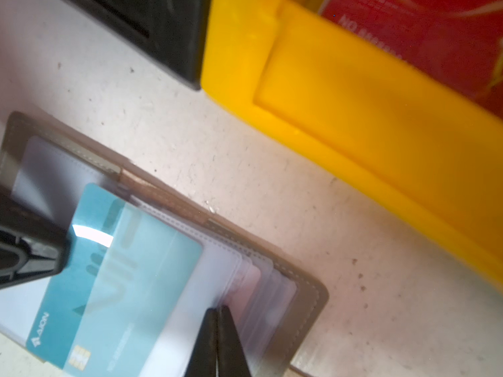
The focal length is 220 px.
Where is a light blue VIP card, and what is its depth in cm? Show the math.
Pixel: (109, 301)
Opposite edges: (64, 270), (164, 324)
Apparent span = sqrt((164 - 64)**2 + (324 - 270)**2) = 114 px
True span ~ 5.0 cm
Distance = focal length * true span / apparent span = 220 * 5.0 / 114 = 9.6 cm
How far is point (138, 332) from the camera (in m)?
0.100
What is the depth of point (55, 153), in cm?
10.5
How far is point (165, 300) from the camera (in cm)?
9.7
